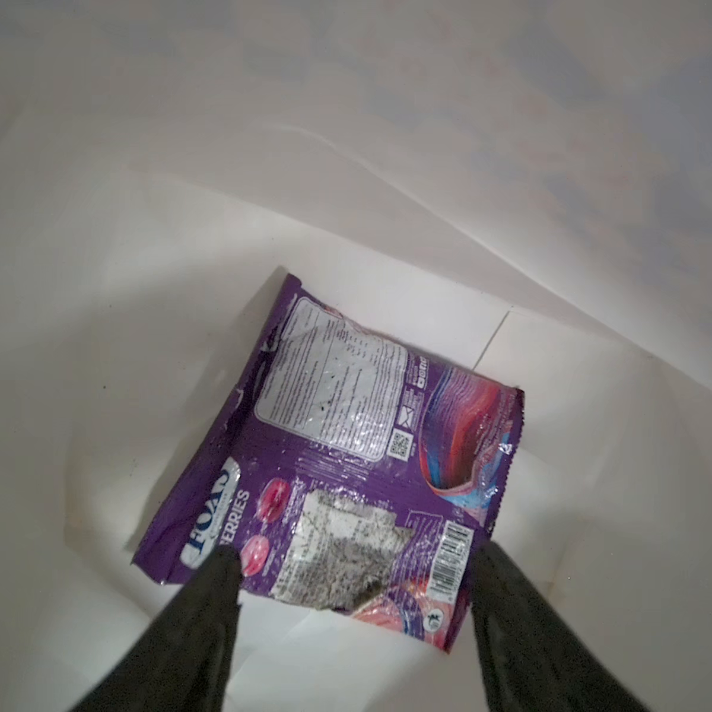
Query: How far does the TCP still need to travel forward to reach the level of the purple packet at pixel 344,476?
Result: It's 9.4 cm.
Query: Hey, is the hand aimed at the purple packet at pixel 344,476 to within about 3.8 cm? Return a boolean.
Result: False
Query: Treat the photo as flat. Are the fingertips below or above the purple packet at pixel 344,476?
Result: The fingertips appear below the purple packet at pixel 344,476 in the photo.
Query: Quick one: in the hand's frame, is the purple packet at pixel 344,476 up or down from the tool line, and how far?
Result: Move the gripper 6.3 cm down.
